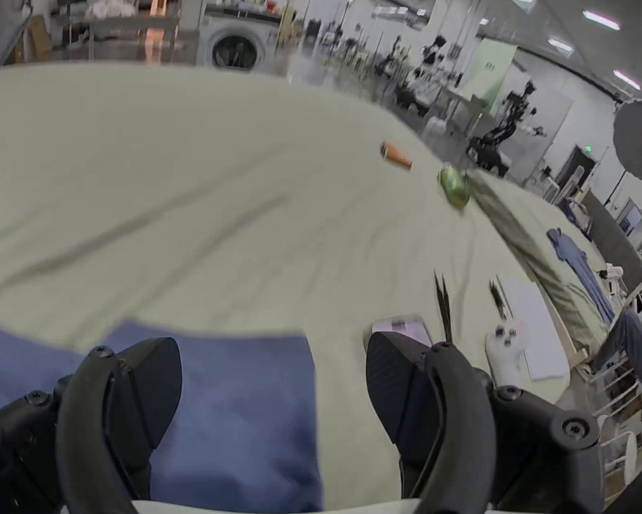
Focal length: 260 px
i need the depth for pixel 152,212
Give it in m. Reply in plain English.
The range from the camera to pixel 152,212 is 0.276 metres.

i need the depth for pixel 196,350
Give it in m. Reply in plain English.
The range from the camera to pixel 196,350 is 0.204 metres.

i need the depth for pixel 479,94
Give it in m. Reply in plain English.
The range from the camera to pixel 479,94 is 3.842 metres.

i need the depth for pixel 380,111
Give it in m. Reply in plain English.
The range from the camera to pixel 380,111 is 0.977 metres.

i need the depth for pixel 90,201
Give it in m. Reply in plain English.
The range from the camera to pixel 90,201 is 0.244 metres.

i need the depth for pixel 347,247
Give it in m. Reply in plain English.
The range from the camera to pixel 347,247 is 0.357 metres.

